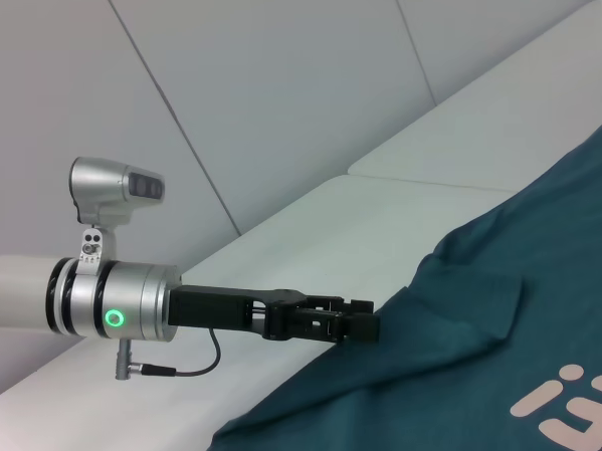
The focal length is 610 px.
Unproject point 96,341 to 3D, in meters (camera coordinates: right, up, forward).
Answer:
(-0.253, -0.144, 0.759)

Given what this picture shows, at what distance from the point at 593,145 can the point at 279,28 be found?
44.8 cm

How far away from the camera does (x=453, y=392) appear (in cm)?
38.9

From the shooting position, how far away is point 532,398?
1.173ft

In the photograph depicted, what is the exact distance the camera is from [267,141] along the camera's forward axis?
2.888 ft

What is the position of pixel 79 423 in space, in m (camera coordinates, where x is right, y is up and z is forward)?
(-0.213, -0.191, 0.591)

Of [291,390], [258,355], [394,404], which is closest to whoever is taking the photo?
[394,404]

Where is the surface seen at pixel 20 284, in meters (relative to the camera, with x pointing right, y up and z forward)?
(-0.183, -0.039, 0.401)

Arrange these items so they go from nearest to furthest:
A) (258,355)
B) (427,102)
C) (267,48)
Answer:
(258,355), (267,48), (427,102)

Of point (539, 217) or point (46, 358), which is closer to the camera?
point (539, 217)

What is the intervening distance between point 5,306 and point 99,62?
1.459 feet

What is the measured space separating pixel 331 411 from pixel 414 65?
0.670m

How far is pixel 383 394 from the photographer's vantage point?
412 mm

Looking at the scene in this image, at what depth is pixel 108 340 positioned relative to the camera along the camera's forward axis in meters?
0.743

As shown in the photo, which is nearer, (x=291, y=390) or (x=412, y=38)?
(x=291, y=390)

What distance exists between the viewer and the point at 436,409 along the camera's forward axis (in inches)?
15.10

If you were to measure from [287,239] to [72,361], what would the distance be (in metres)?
0.297

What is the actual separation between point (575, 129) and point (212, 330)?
43.8 cm

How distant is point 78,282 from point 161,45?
46.9 centimetres

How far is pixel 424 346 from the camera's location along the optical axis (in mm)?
437

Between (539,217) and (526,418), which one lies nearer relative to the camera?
(526,418)

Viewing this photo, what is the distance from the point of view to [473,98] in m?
0.902

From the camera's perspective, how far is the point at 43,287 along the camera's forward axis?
15.79 inches
